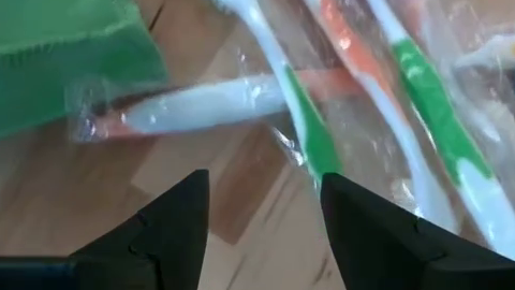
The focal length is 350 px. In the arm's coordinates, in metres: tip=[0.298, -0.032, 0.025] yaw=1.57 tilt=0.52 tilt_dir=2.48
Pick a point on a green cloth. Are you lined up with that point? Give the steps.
Green cloth: at (5, 31)
Spot straight below the gripper: (247, 186)
Gap right in the image ≈ -0.075 m
Gap up in the image ≈ 0.047 m
Image right, in the arm's axes = (cos(yaw), sin(yaw)) = (cos(1.57), sin(1.57)) = (0.001, 1.000)
Image up, in the arm's axes = (-sin(yaw), cos(yaw)) = (-1.000, 0.001)
Move = gap right * image right + gap up * image up = -0.075 * (0.001, 1.000) + 0.047 * (-1.000, 0.001) = (-0.047, -0.075) m
Target = tip + move = (0.298, -0.032) + (-0.047, -0.075) = (0.251, -0.107) m
Length of the move = sqrt((-0.047)^2 + (-0.075)^2) = 0.089 m
Lined up (within 0.02 m)? 0.089 >= 0.02, so no
